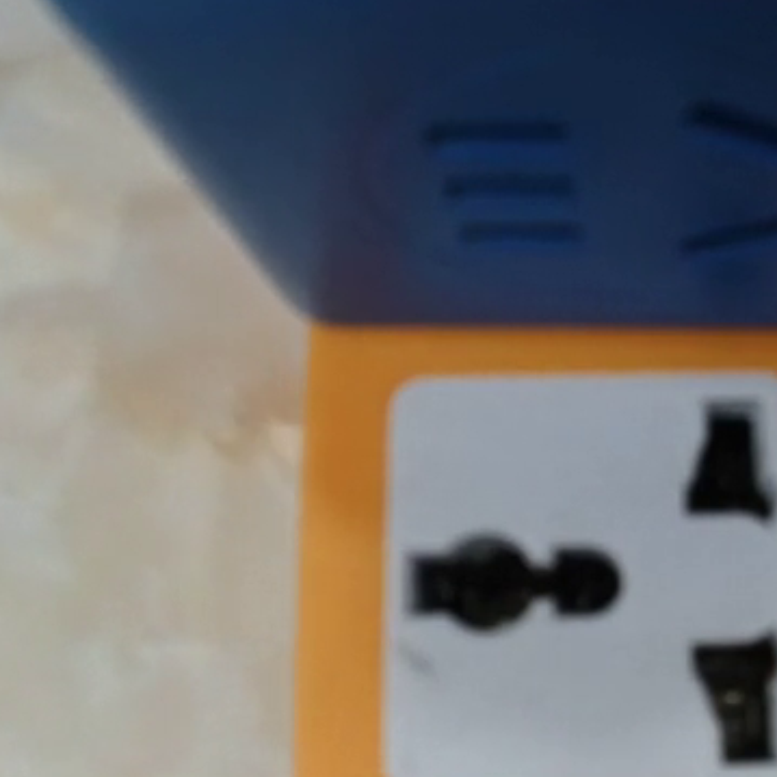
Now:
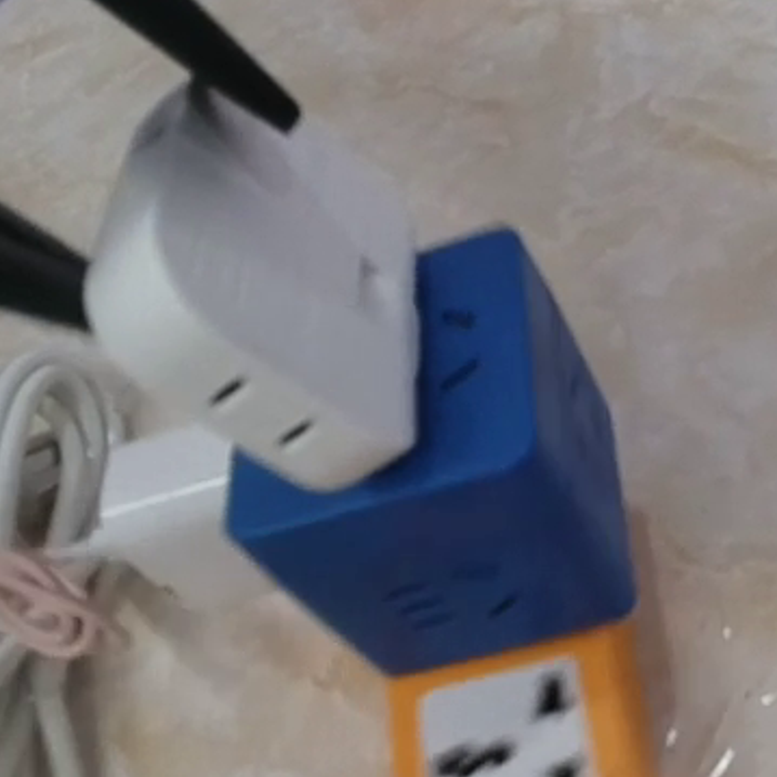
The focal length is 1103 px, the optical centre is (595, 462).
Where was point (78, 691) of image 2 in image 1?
out of view
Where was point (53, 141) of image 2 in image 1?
out of view
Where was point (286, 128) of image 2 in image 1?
out of view
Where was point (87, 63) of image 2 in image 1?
out of view
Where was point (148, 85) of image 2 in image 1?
out of view
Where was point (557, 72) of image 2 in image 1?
out of view
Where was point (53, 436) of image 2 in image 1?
out of view
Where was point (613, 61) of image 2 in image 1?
out of view
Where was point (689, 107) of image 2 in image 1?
out of view
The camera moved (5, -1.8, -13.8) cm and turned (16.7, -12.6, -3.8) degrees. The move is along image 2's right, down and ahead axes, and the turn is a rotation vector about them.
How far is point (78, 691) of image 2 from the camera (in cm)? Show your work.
Match in image 1: out of view, so can't triangulate
Depth ≈ 28.6 cm
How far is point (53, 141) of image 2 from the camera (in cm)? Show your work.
Match in image 1: out of view, so can't triangulate
Depth ≈ 46.6 cm
